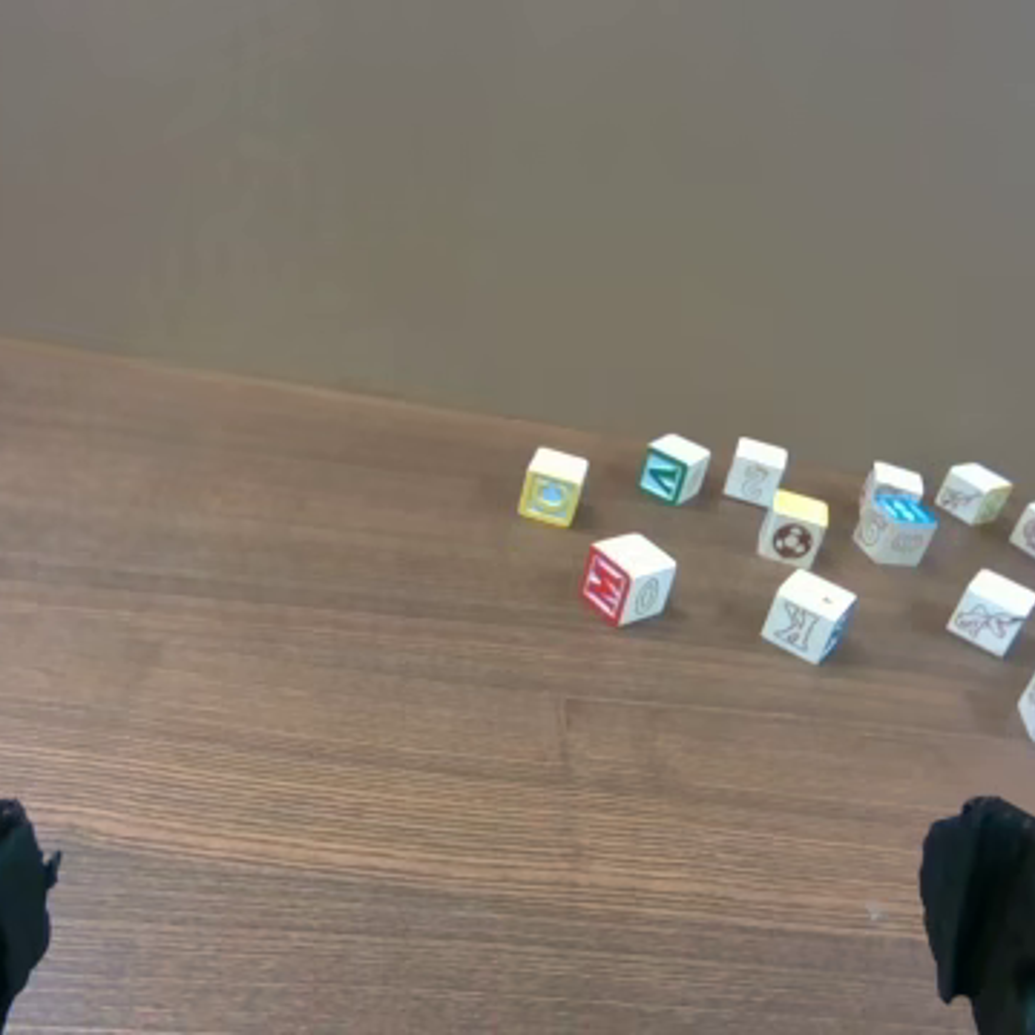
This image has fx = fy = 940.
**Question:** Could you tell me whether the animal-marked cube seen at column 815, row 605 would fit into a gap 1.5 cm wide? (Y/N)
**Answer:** N

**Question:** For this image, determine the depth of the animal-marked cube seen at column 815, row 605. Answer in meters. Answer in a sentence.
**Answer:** The animal-marked cube seen at column 815, row 605 sits 0.437 m from the camera.

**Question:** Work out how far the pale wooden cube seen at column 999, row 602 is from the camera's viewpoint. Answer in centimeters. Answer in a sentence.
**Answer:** The estimated depth of the pale wooden cube seen at column 999, row 602 from the camera is 47.3 cm.

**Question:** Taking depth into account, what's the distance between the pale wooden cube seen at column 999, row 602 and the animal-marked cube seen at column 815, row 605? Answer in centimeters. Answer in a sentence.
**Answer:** Measured point to point, the pale wooden cube seen at column 999, row 602 and the animal-marked cube seen at column 815, row 605 are 11.3 cm apart.

